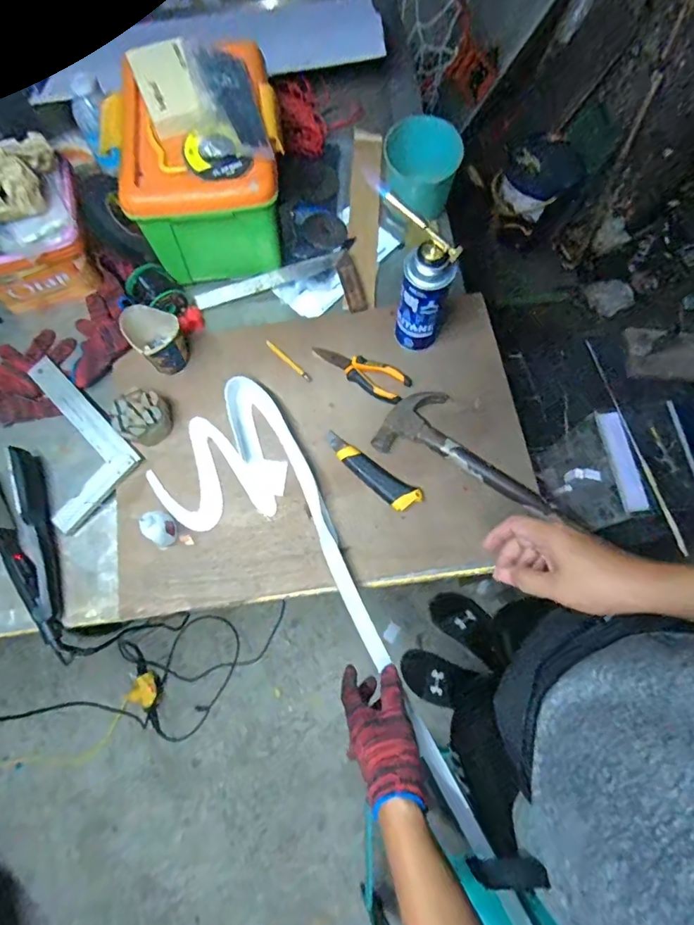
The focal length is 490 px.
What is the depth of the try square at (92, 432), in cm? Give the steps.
Edge pixels: (30, 368), (129, 475)
True span across the line of sight: about 21.7 cm
Span in pixels = sqrt((129 - 30)^2 + (475 - 368)^2) = 146 px
Distance from the camera = focal length * true span / span in pixels = 490 * 21.7 / 146 = 72.8 cm
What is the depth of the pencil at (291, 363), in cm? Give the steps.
Edge pixels: (265, 341), (310, 381)
True span across the line of sight: about 9.3 cm
Span in pixels = sqrt((310 - 265)^2 + (381 - 341)^2) = 60 px
Distance from the camera = focal length * true span / span in pixels = 490 * 9.3 / 60 = 76.0 cm
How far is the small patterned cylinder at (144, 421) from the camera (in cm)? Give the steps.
Edge pixels: (109, 416), (173, 416)
True span across the line of sight: about 9.2 cm
Span in pixels = 173 - 109 = 64 px
Distance from the camera = focal length * true span / span in pixels = 490 * 9.2 / 64 = 70.4 cm
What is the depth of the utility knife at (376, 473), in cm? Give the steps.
Edge pixels: (326, 436), (423, 500)
True span across the line of sight: about 16.6 cm
Span in pixels = sqrt((423 - 326)^2 + (500 - 436)^2) = 116 px
Distance from the camera = focal length * true span / span in pixels = 490 * 16.6 / 116 = 70.1 cm
